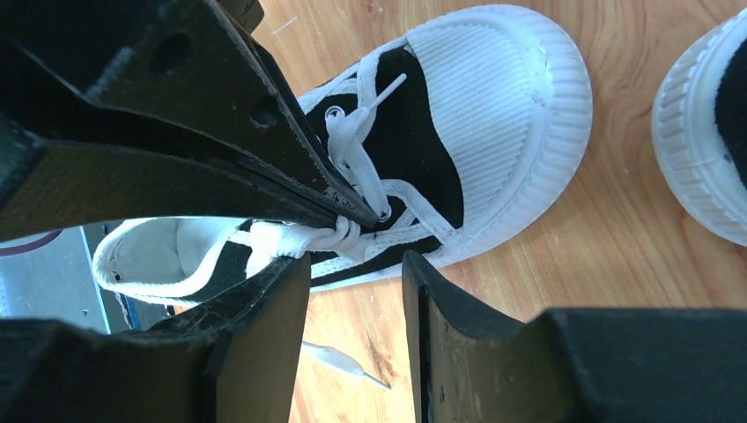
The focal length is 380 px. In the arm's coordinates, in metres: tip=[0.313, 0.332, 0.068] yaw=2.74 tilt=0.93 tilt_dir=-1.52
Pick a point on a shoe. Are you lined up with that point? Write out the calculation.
Shoe: pixel (698, 122)
Spot straight below the gripper: (412, 237)
Error right in the image ~ 0.103 m
Error up in the image ~ 0.043 m
Image right, in the arm's axes = (cos(yaw), sin(yaw)) = (cos(2.74), sin(2.74)) = (-0.920, 0.391)
Image up, in the arm's axes = (-sin(yaw), cos(yaw)) = (-0.391, -0.920)
Move = error right * image right + error up * image up = 0.103 * (-0.920, 0.391) + 0.043 * (-0.391, -0.920) = (-0.112, 0.001) m
New position = tip + move = (0.313, 0.332) + (-0.112, 0.001) = (0.201, 0.333) m
Length of the move = sqrt((-0.112)**2 + 0.001**2) = 0.112 m
Lined up (within 0.02 m)? 0.112 >= 0.02, so no
